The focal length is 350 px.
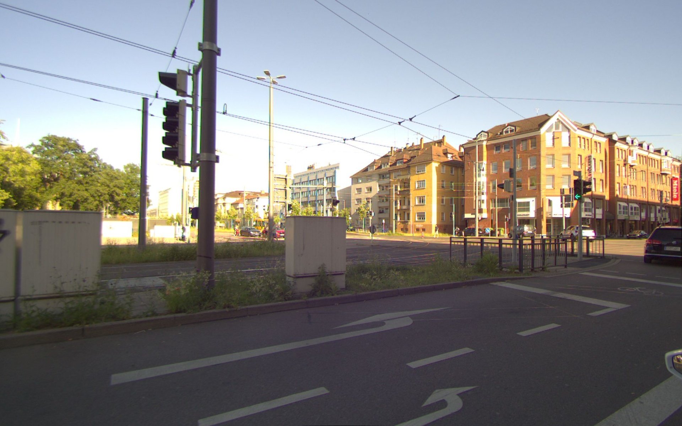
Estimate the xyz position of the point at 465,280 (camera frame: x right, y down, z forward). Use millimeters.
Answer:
(2774, 1409, 7930)

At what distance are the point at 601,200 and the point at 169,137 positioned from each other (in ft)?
252

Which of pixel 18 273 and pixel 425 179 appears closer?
pixel 18 273

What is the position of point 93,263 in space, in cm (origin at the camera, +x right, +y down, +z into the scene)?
(-341, 63, 477)

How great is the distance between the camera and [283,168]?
3391 centimetres

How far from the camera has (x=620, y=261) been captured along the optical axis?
12.2 meters

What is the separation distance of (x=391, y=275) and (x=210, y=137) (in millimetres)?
4956

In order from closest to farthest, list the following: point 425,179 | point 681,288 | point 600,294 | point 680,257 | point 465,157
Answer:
point 600,294 < point 681,288 < point 680,257 < point 465,157 < point 425,179

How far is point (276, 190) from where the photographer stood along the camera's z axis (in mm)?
33373

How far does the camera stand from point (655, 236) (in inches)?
500

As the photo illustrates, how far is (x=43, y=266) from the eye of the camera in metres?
4.47

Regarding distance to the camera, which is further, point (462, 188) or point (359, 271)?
point (462, 188)

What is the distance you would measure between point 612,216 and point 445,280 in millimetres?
73487

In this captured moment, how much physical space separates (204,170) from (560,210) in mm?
59868

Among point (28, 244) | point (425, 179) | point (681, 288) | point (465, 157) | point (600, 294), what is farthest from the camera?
point (425, 179)

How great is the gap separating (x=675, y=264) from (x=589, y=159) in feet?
192

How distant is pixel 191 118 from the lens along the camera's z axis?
674 cm

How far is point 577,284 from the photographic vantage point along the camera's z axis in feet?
25.3

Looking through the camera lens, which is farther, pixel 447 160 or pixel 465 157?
pixel 447 160

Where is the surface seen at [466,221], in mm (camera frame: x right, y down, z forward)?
(23735, 1090, 67559)

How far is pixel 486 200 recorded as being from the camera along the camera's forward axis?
64.4m

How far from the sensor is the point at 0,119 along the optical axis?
48.1m

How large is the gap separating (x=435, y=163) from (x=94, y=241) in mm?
73561
